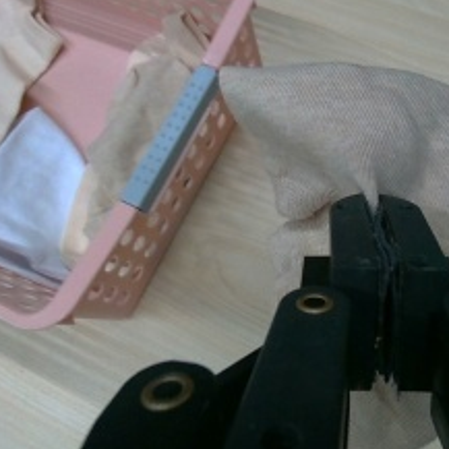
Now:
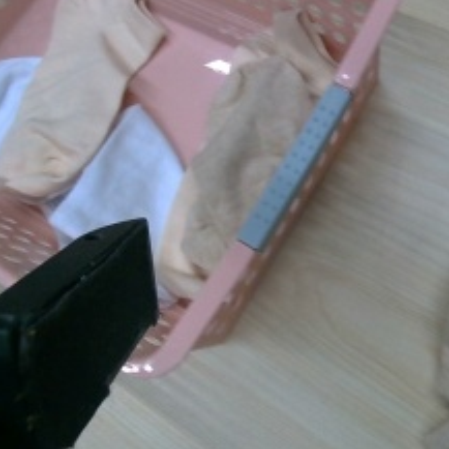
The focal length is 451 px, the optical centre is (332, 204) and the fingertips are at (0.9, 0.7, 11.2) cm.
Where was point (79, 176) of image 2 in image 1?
out of view
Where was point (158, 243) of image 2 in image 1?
[62, 230]
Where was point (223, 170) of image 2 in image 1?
[116, 153]
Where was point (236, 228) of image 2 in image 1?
[121, 193]
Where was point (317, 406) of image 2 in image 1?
[221, 363]
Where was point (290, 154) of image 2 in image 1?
[165, 124]
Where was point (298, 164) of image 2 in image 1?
[173, 132]
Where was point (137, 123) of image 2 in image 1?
[37, 123]
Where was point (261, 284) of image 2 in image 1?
[164, 259]
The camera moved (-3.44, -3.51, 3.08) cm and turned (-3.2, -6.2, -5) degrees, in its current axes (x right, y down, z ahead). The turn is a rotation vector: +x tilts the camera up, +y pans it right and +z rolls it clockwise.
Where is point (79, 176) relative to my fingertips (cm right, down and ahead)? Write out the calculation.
Match in image 1: out of view, so can't triangulate
Depth by eye ≈ 26.3 cm
Right of the camera = (x - centre x) × depth / focal length = (79 - 332) × 26.3 / 451 = -14.8 cm
Down from the camera = (y - centre y) × depth / focal length = (176 - 204) × 26.3 / 451 = -1.6 cm
From the fingertips = (right, down, depth) - fingertips = (-14.8, -1.6, 26.3) - (0.9, 0.7, 11.2) = (-15.7, -2.3, 15.1) cm
Between the fingers? no
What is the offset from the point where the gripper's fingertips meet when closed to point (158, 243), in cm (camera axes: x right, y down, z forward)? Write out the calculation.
Match in image 1: (62, 230)
Lens distortion: small
Corrected for the turn = (62, 230) rotated by (3.2, 6.2, 5) degrees = (124, 184)
Parallax in y = 184 - 243 = -59 px
Pixels from centre = 184 - 204 = -20 px
Depth = (focal length × move down - pixels from centre × move ahead) / parallax = (451 × (-3.51) - (-20) × 3.08) / (-59) = (-1583.01 - (-61.6)) / (-59) = -1521.41 / (-59) = 25.8 cm
Right of the camera = (x - centre x) × depth / focal length = (158 - 332) × 25.8 / 451 = -10.0 cm
Down from the camera = (y - centre y) × depth / focal length = (243 - 204) × 25.8 / 451 = 2.2 cm
From the fingertips = (right, down, depth) - fingertips = (-10.0, 2.2, 25.8) - (0.9, 0.7, 11.2) = (-10.9, 1.5, 14.6) cm
Between the fingers? no
